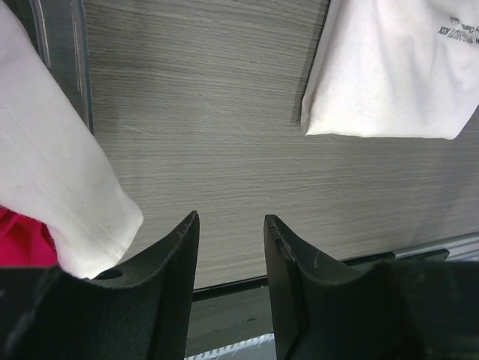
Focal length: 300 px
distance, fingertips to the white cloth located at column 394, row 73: 205 millimetres.
